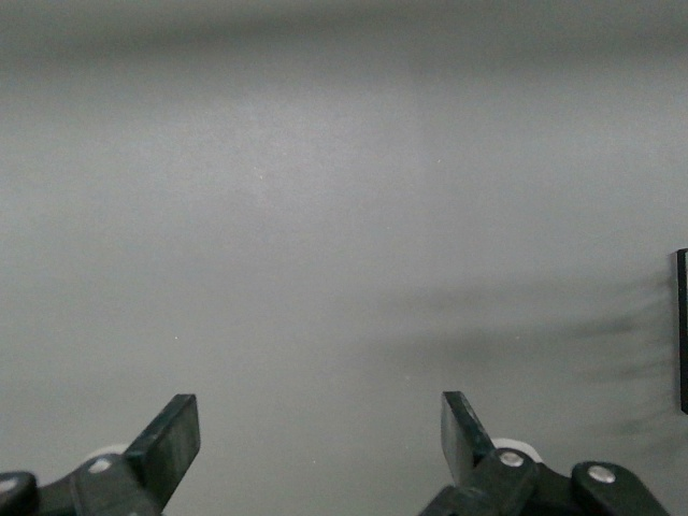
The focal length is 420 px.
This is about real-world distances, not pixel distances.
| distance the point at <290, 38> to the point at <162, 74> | 17.1 centimeters |
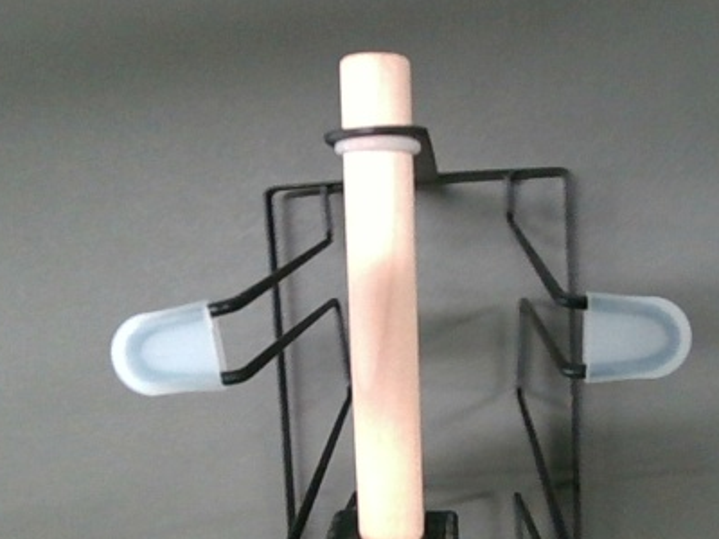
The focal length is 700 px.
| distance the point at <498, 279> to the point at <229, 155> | 13.5 centimeters |
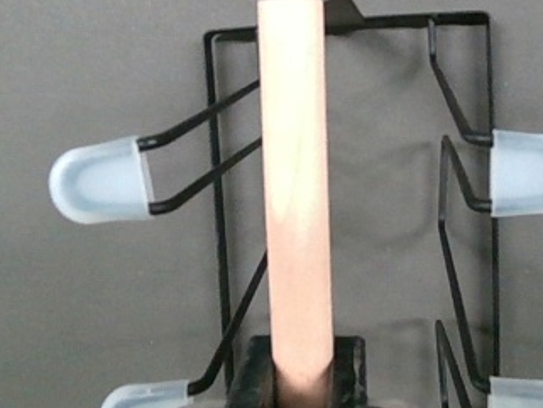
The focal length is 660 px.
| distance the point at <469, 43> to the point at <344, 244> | 11.3 centimeters |
